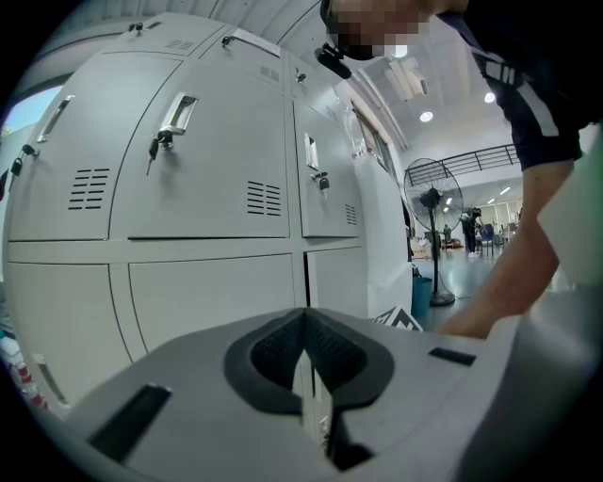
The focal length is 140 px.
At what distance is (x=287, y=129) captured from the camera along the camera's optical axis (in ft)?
0.980

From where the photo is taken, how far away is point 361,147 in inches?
26.59

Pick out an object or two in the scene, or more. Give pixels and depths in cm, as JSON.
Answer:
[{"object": "fan", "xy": [428, 202], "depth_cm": 112.2}]

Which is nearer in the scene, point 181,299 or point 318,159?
point 181,299

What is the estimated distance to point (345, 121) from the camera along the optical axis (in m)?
0.700

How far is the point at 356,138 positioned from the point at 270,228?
2.829 ft

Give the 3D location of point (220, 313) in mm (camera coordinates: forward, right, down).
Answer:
(178, -120, 108)

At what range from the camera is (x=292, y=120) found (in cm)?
31.2

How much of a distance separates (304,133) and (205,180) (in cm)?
28.2

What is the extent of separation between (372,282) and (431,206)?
51.59 inches

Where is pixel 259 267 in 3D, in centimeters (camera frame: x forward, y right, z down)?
(22.7, -7.0, 4.7)

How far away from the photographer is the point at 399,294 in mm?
525

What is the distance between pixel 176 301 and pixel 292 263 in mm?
198

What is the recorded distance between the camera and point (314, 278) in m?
0.304

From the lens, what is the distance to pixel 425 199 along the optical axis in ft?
3.718

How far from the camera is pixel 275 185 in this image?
0.262 meters

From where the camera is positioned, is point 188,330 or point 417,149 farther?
point 417,149

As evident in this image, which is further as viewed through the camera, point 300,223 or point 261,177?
point 300,223
